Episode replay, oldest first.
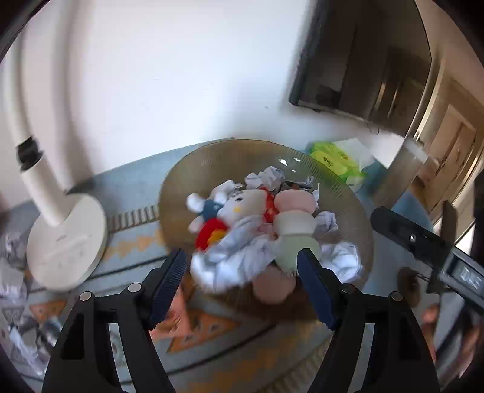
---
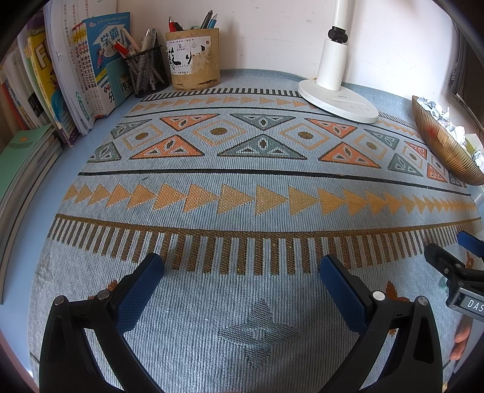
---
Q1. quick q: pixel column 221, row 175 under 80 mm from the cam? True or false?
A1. false

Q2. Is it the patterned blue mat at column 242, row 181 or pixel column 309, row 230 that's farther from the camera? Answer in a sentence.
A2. Of the patterned blue mat at column 242, row 181 and pixel column 309, row 230, the camera is farther from the patterned blue mat at column 242, row 181.

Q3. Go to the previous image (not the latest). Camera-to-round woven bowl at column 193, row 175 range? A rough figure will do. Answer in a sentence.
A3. Along the camera's viewing axis, the round woven bowl at column 193, row 175 is 242 mm out.

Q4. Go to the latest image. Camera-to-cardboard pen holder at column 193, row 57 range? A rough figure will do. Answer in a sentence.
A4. From the lens, the cardboard pen holder at column 193, row 57 is about 232 mm away.

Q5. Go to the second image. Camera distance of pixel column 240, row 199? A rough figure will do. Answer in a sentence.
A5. The camera sees pixel column 240, row 199 at a depth of 143 mm.

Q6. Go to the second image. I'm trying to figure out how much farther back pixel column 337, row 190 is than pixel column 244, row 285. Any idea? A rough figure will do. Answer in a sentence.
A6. Pixel column 337, row 190 is farther from the camera than pixel column 244, row 285 by 44 mm.

